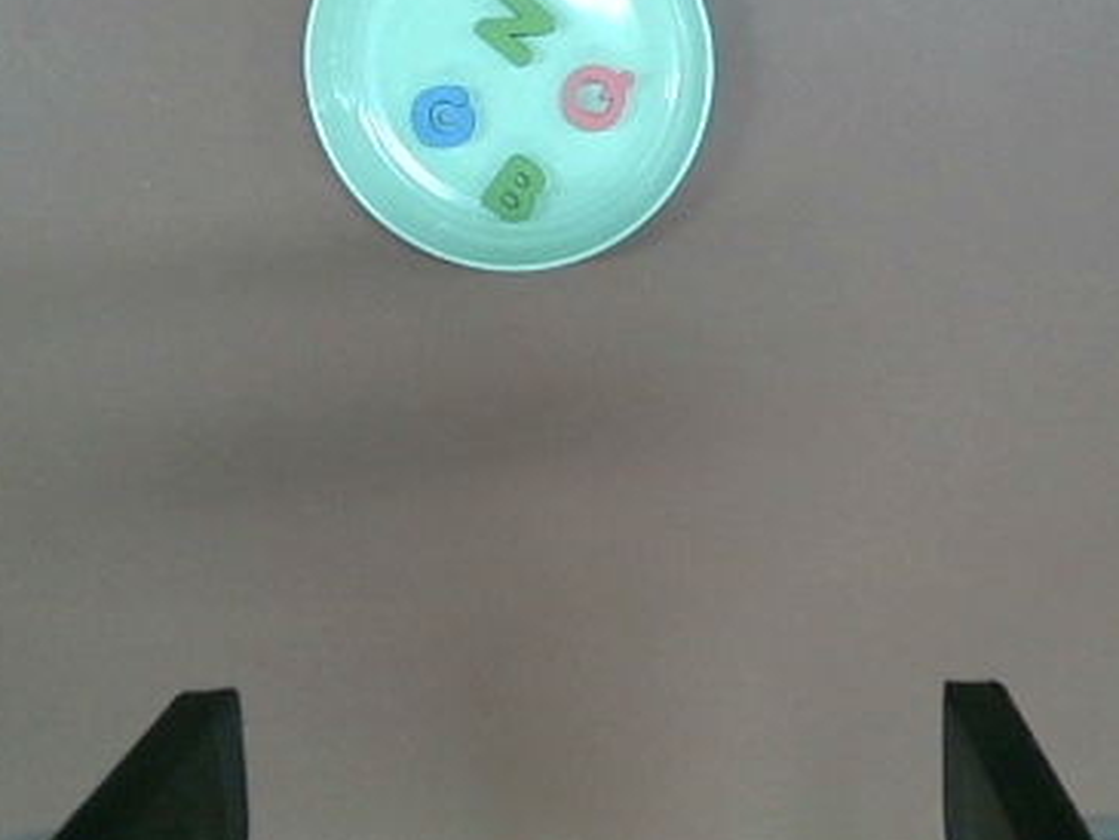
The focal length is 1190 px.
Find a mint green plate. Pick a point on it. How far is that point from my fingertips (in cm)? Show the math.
Where the fingertips would meet: at (594, 706), depth ≈ 16.4 cm
Mint green plate: at (504, 41), depth ≈ 59.2 cm
Forward = object depth − fingertip depth = 59.2 − 16.4 = 42.8 cm
Right of the fingertips ≈ -7.3 cm
Down from the fingertips ≈ -17.6 cm
Total distance = √(forward² + right² + down²) = √(42.8² + (-7.3)² + (-17.6)²) = 46.8 cm
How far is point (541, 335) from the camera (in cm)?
62.6
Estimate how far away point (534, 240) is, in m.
0.60
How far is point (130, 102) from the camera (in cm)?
60.4
